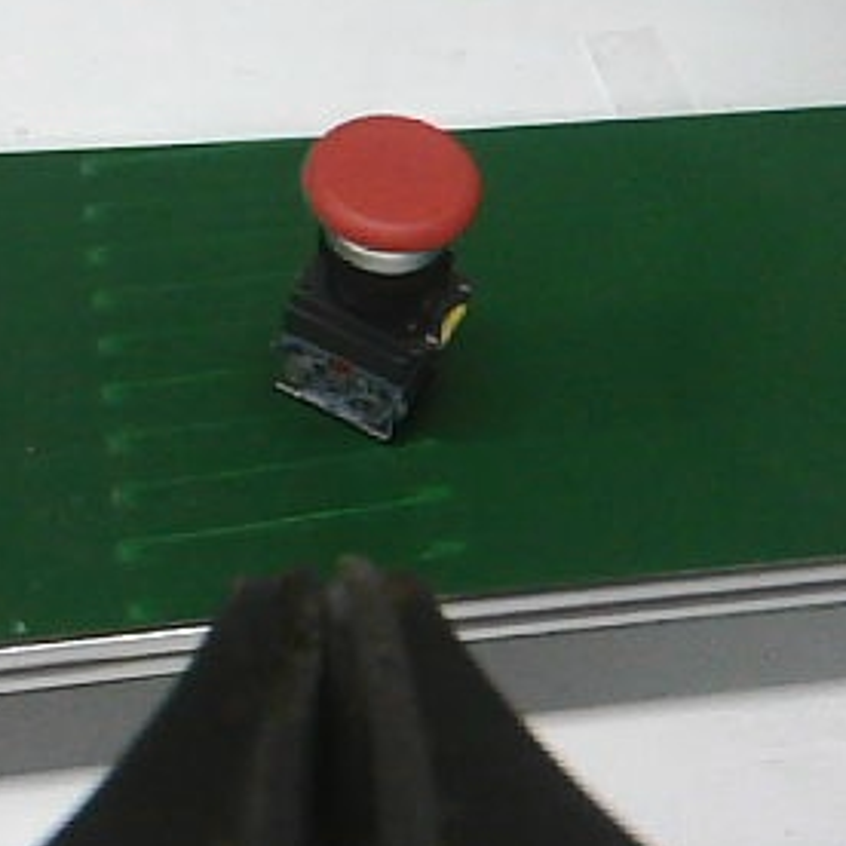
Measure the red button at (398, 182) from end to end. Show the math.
True size ~ 3.7 cm
Opposite edges: (304, 182), (479, 182)
Size in the image = 479 - 304 = 175 px
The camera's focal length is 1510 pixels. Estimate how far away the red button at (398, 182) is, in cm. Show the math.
Distance from the camera = focal length * true size / size in the image = 1510 * 3.7 / 175 = 31.9 cm
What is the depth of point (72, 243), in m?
0.40
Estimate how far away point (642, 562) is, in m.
0.35
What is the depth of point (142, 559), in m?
0.34
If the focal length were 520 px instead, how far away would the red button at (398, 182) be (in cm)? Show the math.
Distance from the camera = focal length * true size / size in the image = 520 * 3.7 / 175 = 11.0 cm
